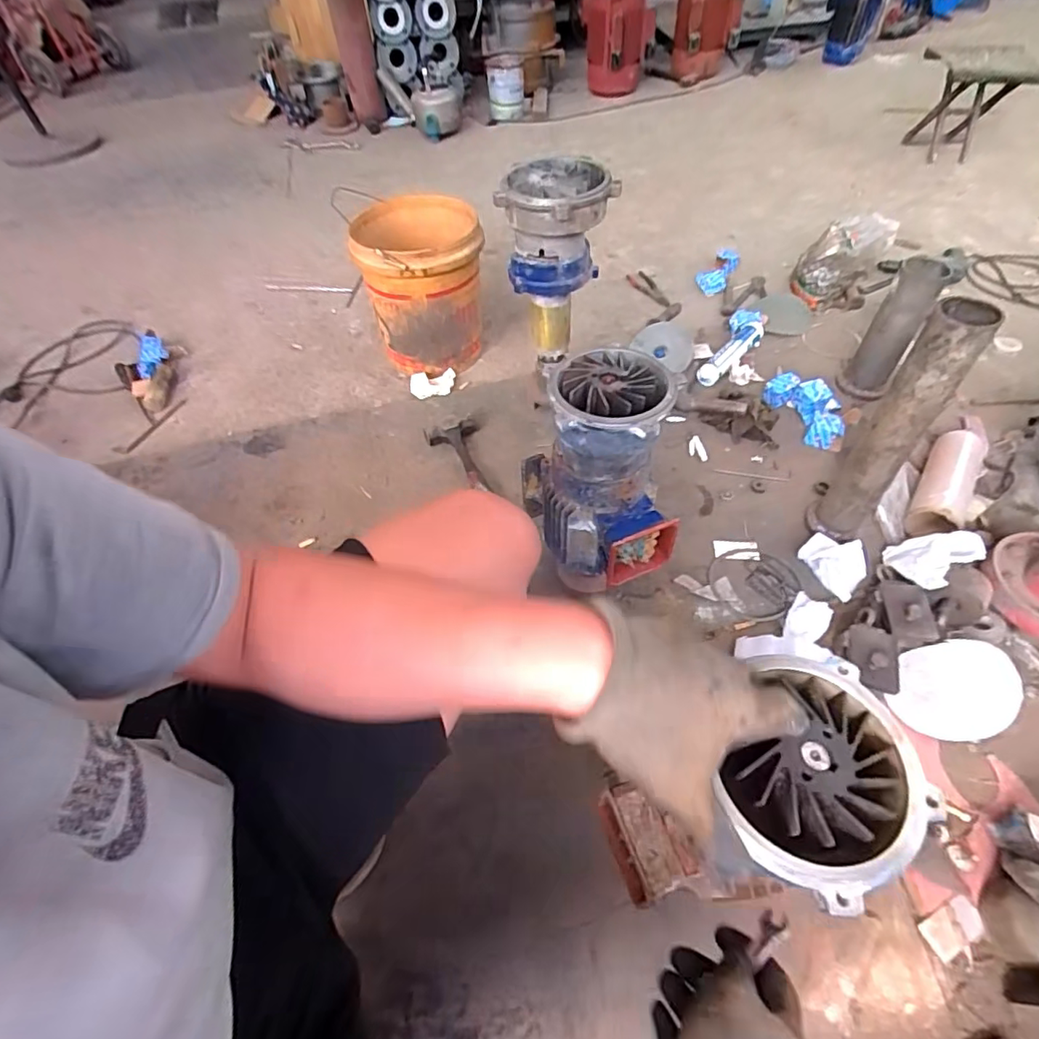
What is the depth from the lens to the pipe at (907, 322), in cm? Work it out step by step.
Edge pixels: (955, 248), (850, 396)
Actual size across the view ≈ 39.4 cm
Size in the image = √((955 - 850)² + (396 - 248)²) = 181 px
Focal length ≈ 550 px
Distance from the camera = focal length · actual size / size in the image = 550 · 39.4 / 181 = 119.7 cm
